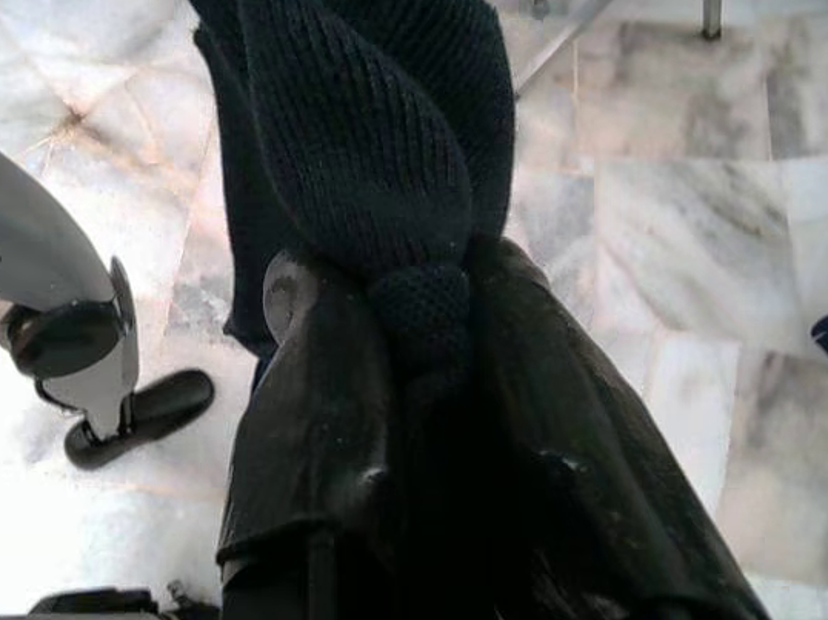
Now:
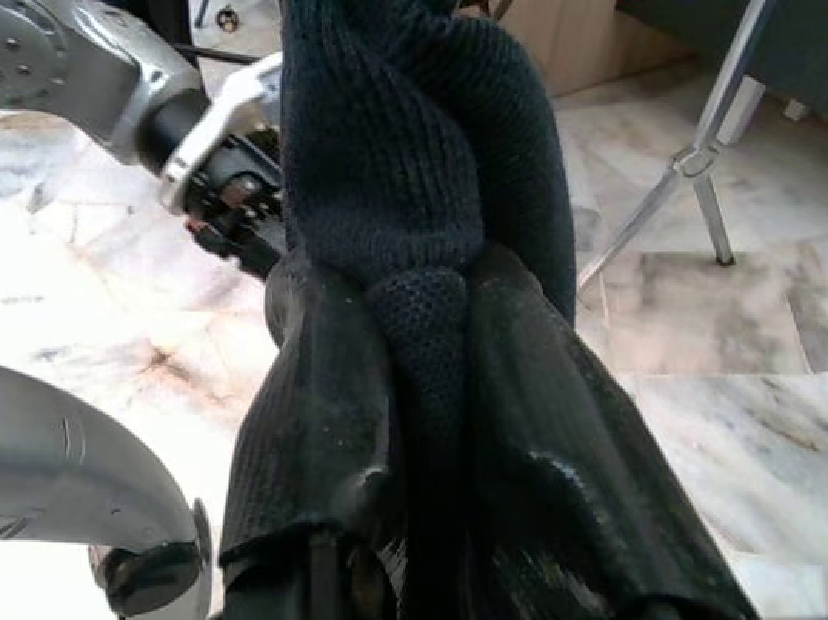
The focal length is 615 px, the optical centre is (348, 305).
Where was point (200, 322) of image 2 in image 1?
[119, 78]
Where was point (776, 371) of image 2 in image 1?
[738, 157]
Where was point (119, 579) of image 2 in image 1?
[24, 338]
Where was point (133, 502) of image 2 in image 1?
[23, 247]
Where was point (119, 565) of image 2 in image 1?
[22, 324]
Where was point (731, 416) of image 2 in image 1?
[686, 201]
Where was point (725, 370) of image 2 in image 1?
[688, 154]
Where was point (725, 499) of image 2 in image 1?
[666, 281]
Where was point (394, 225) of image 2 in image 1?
moved
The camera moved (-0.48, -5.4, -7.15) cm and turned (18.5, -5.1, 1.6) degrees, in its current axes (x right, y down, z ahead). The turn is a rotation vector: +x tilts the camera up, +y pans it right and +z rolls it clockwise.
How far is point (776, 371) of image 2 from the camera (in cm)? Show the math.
In image 1: (738, 157)
Lens distortion: small
Corrected for the turn = (738, 157) rotated by (-18.5, 5.1, -1.6) degrees = (805, 344)
Disparity in x = 805 - 776 = 29 px
Pixels from centre = 805 - 348 = 457 px
Depth = (focal length * move right - pixels from centre * move ahead) / disparity = (615 * (-0.48) - 457 * (-7.15)) / 29 = (-295.2 - (-3267.55)) / 29 = 2972.35 / 29 = 102.5 cm
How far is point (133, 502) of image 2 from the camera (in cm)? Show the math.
In image 1: (23, 247)
Lens distortion: small
Corrected for the turn = (23, 247) rotated by (-18.5, 5.1, -1.6) degrees = (85, 455)
Disparity in x = 85 - 133 = -48 px
Pixels from centre = 85 - 348 = -263 px
Depth = (focal length * move right - pixels from centre * move ahead) / disparity = (615 * (-0.48) - (-263) * (-7.15)) / (-48) = (-295.2 - 1880.45) / (-48) = -2175.65 / (-48) = 45.3 cm
